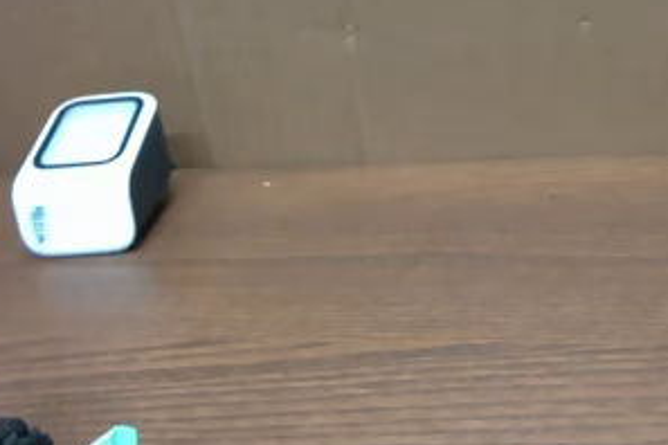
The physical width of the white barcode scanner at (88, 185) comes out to 113 millimeters.
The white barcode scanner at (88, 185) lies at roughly 531 millimeters from the camera.
